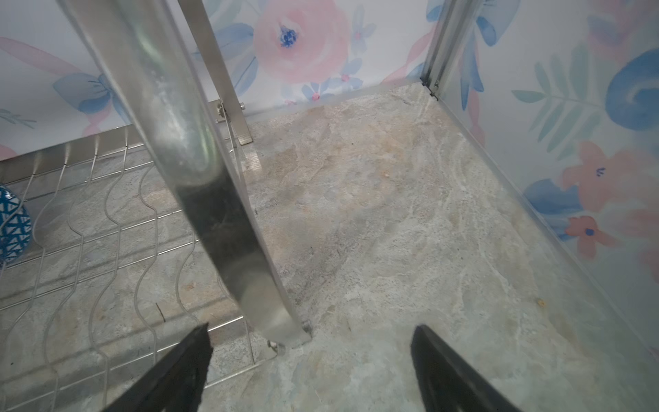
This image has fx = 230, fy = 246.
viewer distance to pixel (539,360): 20.2 cm.
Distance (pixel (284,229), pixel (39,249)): 30.7 cm.
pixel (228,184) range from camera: 7.5 cm.
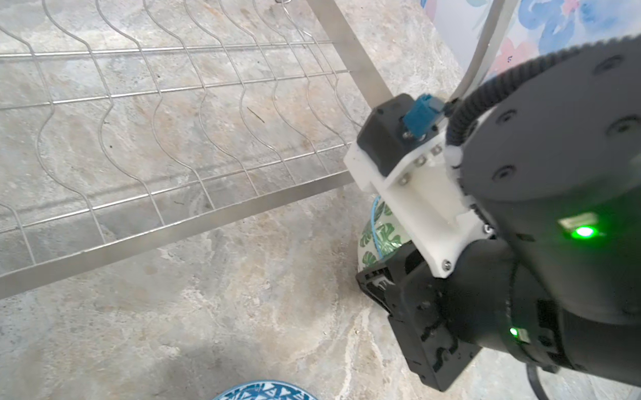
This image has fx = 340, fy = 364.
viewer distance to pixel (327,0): 41.4 cm.
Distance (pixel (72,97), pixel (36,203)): 9.7 cm.
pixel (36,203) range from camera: 23.5 cm.
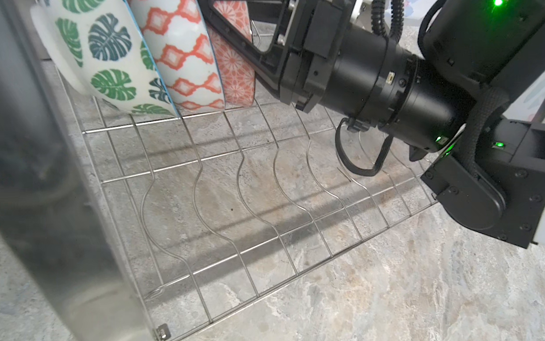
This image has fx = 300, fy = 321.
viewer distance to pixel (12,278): 22.8 cm.
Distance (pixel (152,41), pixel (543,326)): 54.8 cm.
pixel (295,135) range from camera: 36.3 cm.
